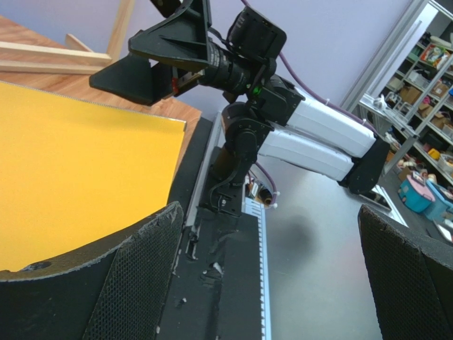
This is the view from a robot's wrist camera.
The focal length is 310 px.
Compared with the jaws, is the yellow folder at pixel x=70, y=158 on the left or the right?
Confirmed: left.
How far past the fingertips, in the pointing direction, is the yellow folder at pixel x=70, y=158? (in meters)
0.099 meters from the fingertips.
